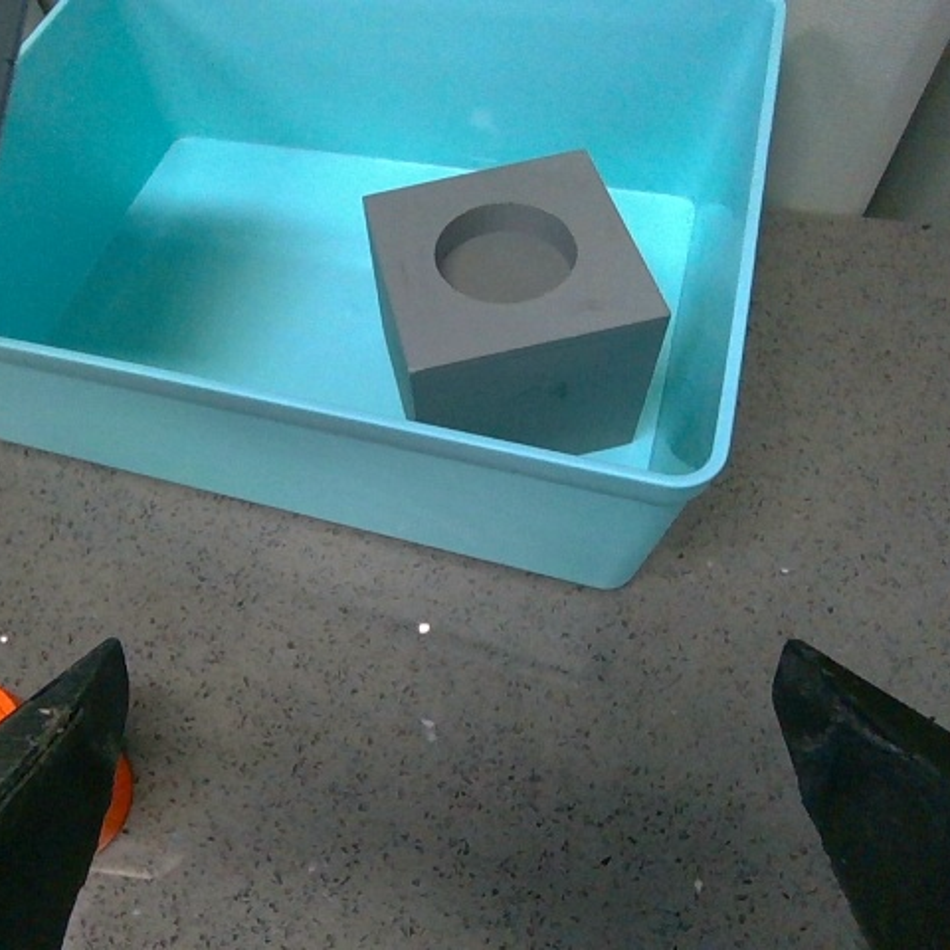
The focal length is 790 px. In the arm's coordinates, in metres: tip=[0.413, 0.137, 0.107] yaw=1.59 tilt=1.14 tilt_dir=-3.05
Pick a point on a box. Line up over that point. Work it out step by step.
Box: pixel (157, 301)
Where the gripper would land: (477, 882)
Error right in the picture ~ -0.145 m
Error up in the picture ~ 0.265 m
Picture right, in the arm's axes = (cos(yaw), sin(yaw)) = (cos(1.59), sin(1.59)) = (-0.019, 1.000)
Picture up, in the arm's axes = (-sin(yaw), cos(yaw)) = (-1.000, -0.019)
Move = error right * picture right + error up * picture up = -0.145 * (-0.019, 1.000) + 0.265 * (-1.000, -0.019) = (-0.262, -0.150) m
New position = tip + move = (0.413, 0.137) + (-0.262, -0.150) = (0.151, -0.013) m
Distance to move = sqrt((-0.262)**2 + (-0.150)**2) = 0.302 m
Lined up before moving (within 0.02 m)? 0.302 >= 0.02, so no
